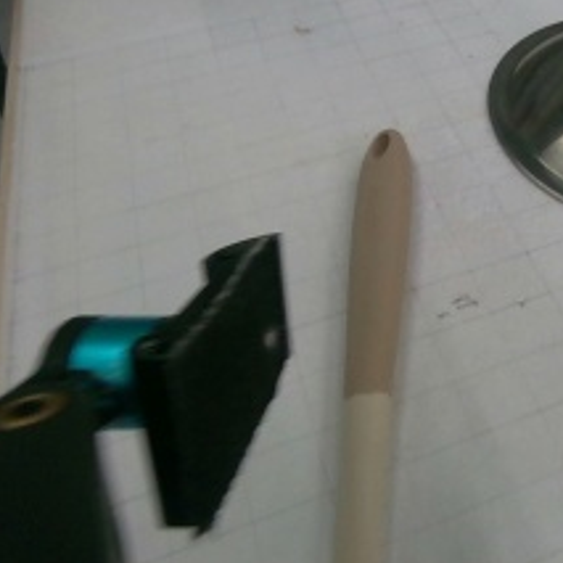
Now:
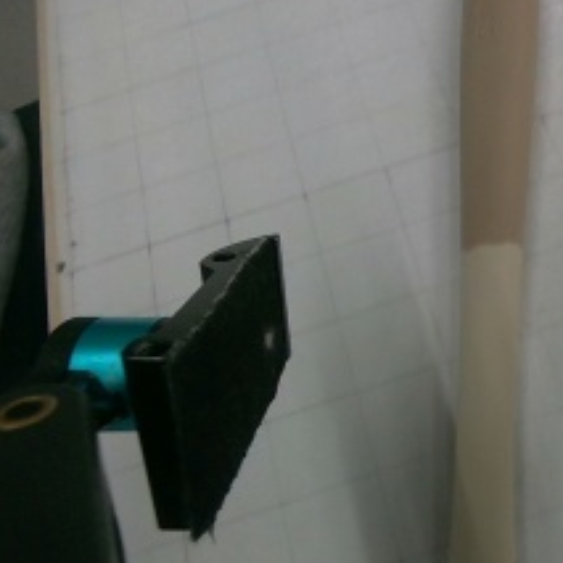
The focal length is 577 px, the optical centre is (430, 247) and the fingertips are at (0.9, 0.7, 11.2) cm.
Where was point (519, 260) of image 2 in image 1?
[389, 407]
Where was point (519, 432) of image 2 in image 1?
[388, 552]
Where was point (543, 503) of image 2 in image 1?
out of view
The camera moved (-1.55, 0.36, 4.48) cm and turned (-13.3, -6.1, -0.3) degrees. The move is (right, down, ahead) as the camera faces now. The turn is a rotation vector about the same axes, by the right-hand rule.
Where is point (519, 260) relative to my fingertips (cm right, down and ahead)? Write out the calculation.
In image 1: (389, 407)
Lens distortion: small
With the camera's turn undone = (389, 407) rotated by (13.3, 6.1, 0.3) degrees = (451, 269)
Shift in x = 451 − 519 = -68 px
Pixels from centre = 451 − 430 = 21 px
Depth = (focal length × move right − pixels from centre × move ahead) ÷ shift = (577 × (-1.55) − 21 × 4.48) ÷ (-68) = (-894.35 − 94.08) ÷ (-68) = -988.43 ÷ (-68) = 14.5 cm
Right of the camera = (x − centre x) × depth ÷ focal length = (519 − 430) × 14.5 ÷ 577 = 2.2 cm
Down from the camera = (y − centre y) × depth ÷ focal length = (260 − 247) × 14.5 ÷ 577 = 0.3 cm
From the fingertips = (right, down, depth) − fingertips = (2.2, 0.3, 14.5) − (0.9, 0.7, 11.2) = (1.3, -0.4, 3.3) cm
Is that point where the fingertips would close? no
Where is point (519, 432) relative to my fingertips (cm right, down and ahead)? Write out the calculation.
In image 1: (388, 552)
Lens distortion: small
With the camera's turn undone = (388, 552) rotated by (13.3, 6.1, 0.3) degrees = (450, 396)
Shift in x = 450 − 519 = -69 px
Pixels from centre = 450 − 430 = 20 px
Depth = (focal length × move right − pixels from centre × move ahead) ÷ shift = (577 × (-1.55) − 20 × 4.48) ÷ (-69) = (-894.35 − 89.6) ÷ (-69) = -983.95 ÷ (-69) = 14.3 cm
Right of the camera = (x − centre x) × depth ÷ focal length = (519 − 430) × 14.3 ÷ 577 = 2.2 cm
Down from the camera = (y − centre y) × depth ÷ focal length = (432 − 247) × 14.3 ÷ 577 = 4.6 cm
From the fingertips = (right, down, depth) − fingertips = (2.2, 4.6, 14.3) − (0.9, 0.7, 11.2) = (1.3, 3.9, 3.1) cm
Is that point where the fingertips would close? no
